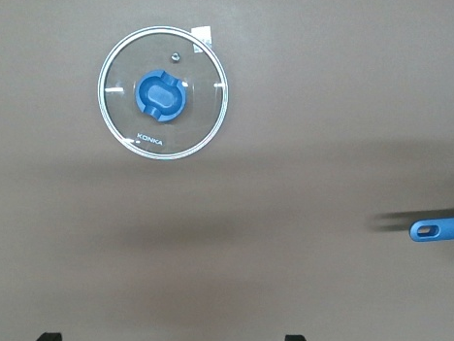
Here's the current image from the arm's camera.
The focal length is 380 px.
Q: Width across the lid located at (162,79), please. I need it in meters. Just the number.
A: 0.168
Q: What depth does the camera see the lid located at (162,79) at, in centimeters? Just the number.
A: 44.7
